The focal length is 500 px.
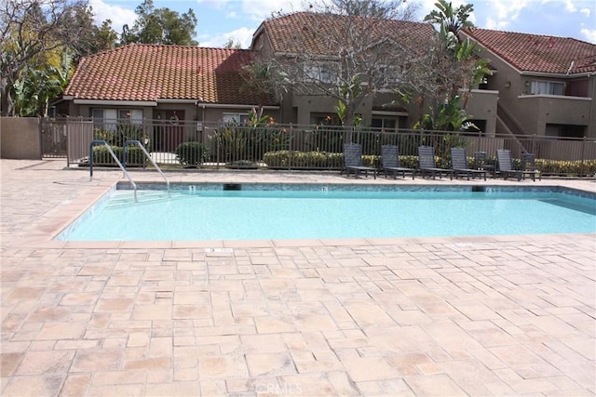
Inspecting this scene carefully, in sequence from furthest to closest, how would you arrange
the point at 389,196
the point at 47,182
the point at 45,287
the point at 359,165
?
the point at 359,165 > the point at 389,196 > the point at 47,182 > the point at 45,287

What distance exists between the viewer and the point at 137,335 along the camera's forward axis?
147 inches

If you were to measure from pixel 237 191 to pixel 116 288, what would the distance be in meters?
9.23

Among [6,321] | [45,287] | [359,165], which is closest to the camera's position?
[6,321]

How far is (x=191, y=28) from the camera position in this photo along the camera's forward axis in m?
42.8

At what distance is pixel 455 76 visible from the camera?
19.9 metres

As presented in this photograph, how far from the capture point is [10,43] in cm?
2162

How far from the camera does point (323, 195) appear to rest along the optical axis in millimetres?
14141

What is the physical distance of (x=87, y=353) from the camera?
341 centimetres

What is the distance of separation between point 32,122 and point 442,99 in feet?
52.9

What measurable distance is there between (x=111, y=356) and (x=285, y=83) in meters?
17.7

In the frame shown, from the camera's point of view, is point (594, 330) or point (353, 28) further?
point (353, 28)

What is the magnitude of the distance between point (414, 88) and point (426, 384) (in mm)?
17128

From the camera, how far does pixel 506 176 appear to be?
1856cm

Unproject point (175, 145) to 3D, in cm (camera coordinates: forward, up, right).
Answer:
(2031, 217, -500)

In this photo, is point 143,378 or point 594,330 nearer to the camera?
point 143,378

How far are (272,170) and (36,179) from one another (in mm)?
7452

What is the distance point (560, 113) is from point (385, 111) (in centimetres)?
885

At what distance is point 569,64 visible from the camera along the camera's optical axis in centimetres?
2764

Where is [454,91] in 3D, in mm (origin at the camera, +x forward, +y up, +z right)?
(21125, 4548, 6663)

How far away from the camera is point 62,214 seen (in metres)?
8.07

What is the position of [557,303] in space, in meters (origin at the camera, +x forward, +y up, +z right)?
(4.81, -1.02, 2.51)

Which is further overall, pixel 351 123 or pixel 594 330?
pixel 351 123
